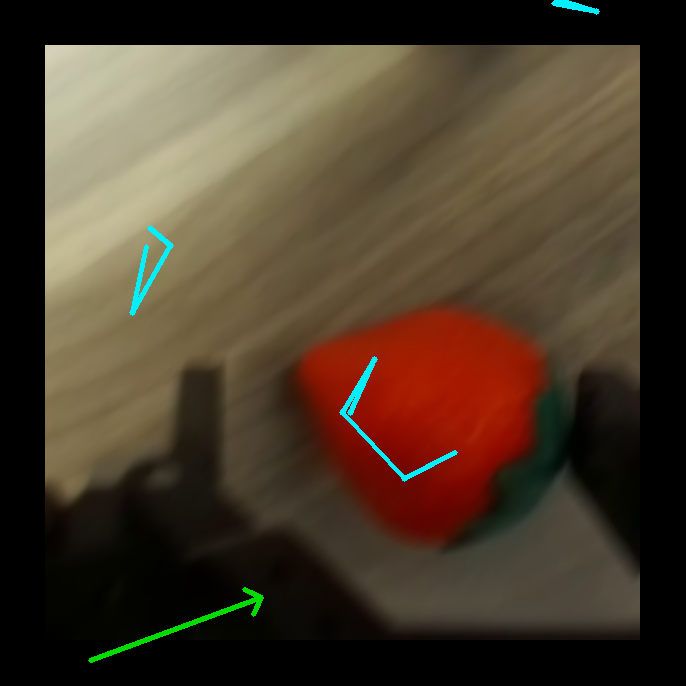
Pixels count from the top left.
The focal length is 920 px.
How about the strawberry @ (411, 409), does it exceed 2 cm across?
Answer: Yes.
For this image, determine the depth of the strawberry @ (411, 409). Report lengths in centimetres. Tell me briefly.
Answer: 15.3 cm.
